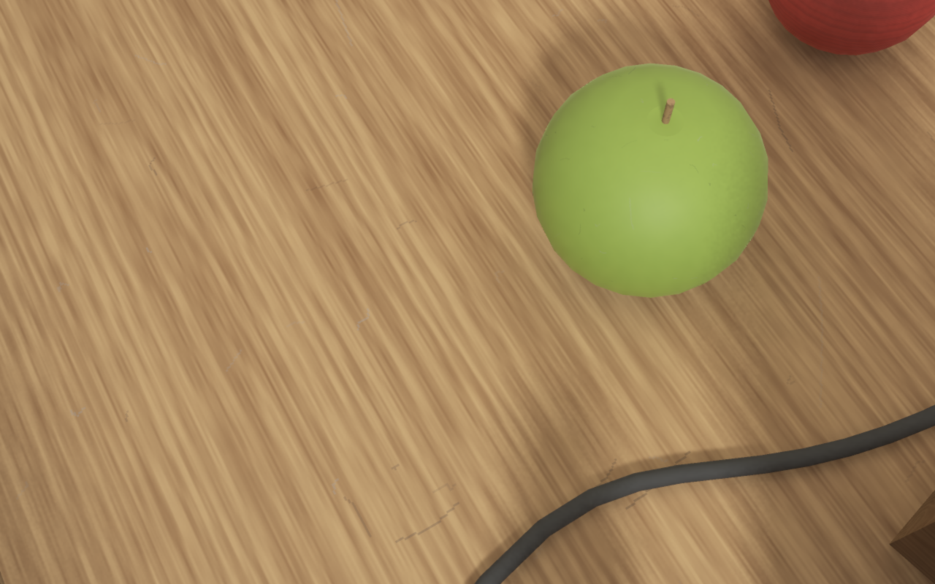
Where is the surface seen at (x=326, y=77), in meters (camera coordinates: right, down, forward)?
(-0.059, -0.089, 0.409)

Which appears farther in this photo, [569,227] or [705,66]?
[705,66]

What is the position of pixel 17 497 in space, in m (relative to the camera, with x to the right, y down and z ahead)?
(-0.154, 0.070, 0.338)

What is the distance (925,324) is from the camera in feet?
1.17

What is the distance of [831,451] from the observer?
0.33 m

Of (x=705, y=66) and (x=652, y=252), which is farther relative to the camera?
(x=705, y=66)

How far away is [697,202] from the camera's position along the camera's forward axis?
305 millimetres

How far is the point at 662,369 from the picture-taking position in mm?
353

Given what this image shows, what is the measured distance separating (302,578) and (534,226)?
15.3cm

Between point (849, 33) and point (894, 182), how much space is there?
60 mm

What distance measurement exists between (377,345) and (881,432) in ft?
0.58

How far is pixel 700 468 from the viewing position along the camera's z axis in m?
0.33

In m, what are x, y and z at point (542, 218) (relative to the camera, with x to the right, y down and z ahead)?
(0.026, -0.025, 0.337)

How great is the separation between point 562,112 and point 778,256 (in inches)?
4.14

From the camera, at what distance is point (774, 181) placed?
0.38m

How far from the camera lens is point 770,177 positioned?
38.5 cm

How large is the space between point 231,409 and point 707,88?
19.6 centimetres

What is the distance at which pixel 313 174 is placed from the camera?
38.9 cm

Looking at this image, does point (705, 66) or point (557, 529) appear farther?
point (705, 66)

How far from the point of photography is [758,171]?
0.32 meters

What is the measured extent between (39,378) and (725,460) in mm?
244
